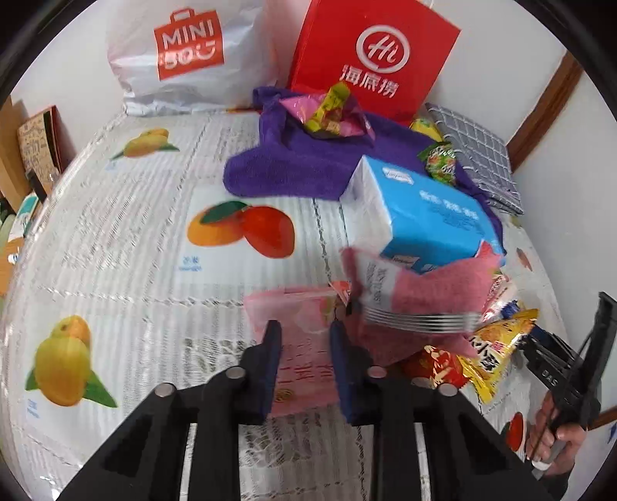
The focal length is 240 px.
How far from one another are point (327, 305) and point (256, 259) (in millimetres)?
63

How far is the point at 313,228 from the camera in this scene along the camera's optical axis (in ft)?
0.630

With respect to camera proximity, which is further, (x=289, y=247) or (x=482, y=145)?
(x=482, y=145)

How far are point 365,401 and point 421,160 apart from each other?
39.0 cm

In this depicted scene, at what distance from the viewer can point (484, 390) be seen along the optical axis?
0.137 meters

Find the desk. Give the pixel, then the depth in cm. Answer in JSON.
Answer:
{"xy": [135, 251], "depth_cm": 13.9}

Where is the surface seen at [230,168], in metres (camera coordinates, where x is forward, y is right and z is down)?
(0.175, -0.060, -0.081)

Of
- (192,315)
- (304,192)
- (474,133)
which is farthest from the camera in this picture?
(474,133)

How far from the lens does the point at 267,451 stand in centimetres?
9.8

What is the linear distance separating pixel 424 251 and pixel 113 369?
0.214 meters

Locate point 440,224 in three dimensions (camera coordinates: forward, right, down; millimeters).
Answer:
(148, 98, -31)

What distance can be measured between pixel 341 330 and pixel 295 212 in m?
0.120

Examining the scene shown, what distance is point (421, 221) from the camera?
0.472 feet

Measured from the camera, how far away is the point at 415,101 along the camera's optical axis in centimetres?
29.9

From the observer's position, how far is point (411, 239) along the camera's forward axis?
13.8 cm

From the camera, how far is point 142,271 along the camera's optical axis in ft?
0.440

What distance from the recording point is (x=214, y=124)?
246mm

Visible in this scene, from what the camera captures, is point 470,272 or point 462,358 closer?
point 470,272
